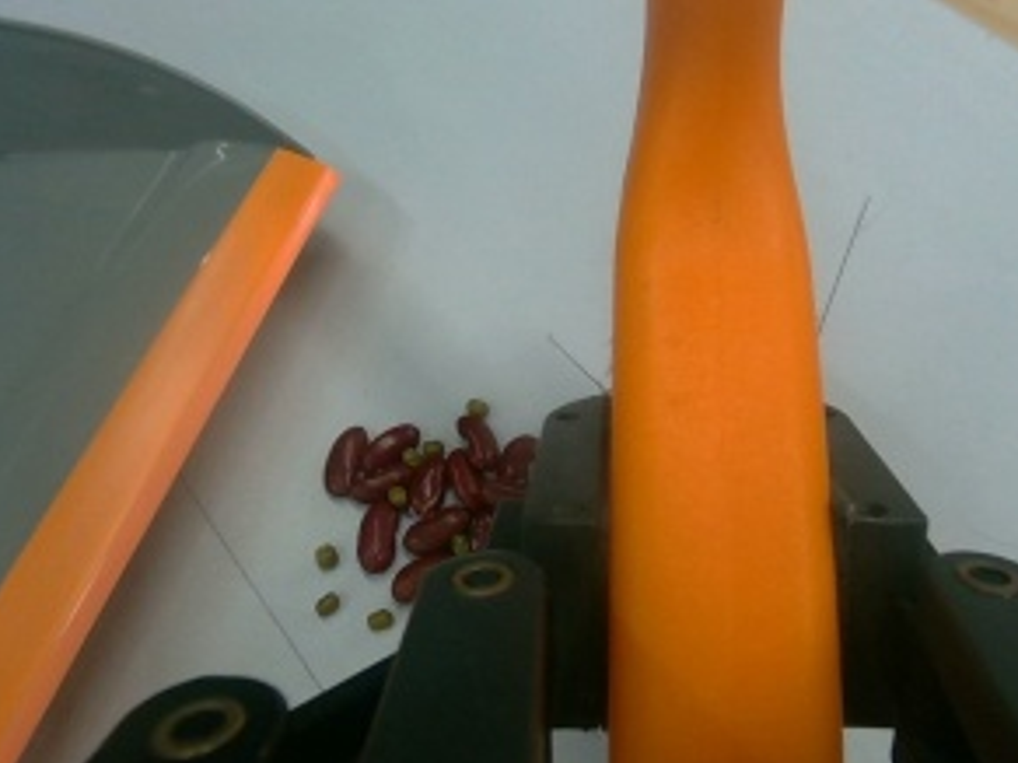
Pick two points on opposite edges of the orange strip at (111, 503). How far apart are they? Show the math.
Physical size: about 1.8 cm
Endpoints: (71, 480), (147, 523)
Size in the image = sqrt((147 - 71)^2 + (523 - 480)^2) = 87 px
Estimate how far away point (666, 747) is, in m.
0.07
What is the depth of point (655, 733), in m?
0.07
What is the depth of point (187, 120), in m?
0.22
